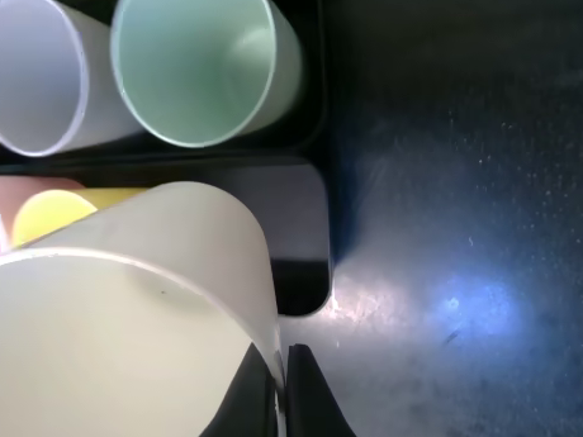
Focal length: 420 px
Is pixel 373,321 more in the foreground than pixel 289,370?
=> no
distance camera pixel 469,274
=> 231 millimetres
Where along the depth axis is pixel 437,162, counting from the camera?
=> 225 millimetres
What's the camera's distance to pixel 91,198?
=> 196 millimetres
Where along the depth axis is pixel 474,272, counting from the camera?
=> 230 millimetres
